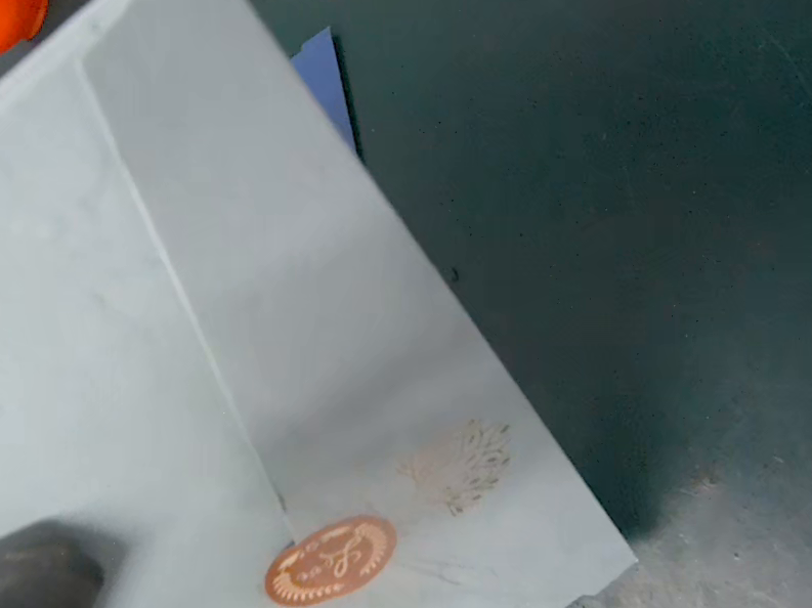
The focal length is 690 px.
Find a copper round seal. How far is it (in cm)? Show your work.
Position in the image: (342, 554)
Endpoints: (265, 588), (396, 536)
Size in the image = √((396 - 265)² + (588 - 536)²) = 141 px
True size ≈ 3.1 cm
Distance from the camera = focal length · true size / size in the image = 690 · 3.1 / 141 = 15.2 cm
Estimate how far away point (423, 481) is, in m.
0.152
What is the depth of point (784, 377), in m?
0.214
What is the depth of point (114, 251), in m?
0.093
